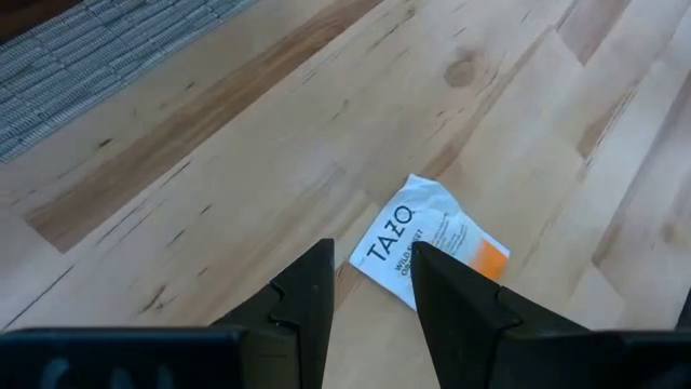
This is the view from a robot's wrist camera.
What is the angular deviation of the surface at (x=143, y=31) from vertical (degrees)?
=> About 90°
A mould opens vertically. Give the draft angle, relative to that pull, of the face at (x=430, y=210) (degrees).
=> About 85°
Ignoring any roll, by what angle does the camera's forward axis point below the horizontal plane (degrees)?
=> About 67°
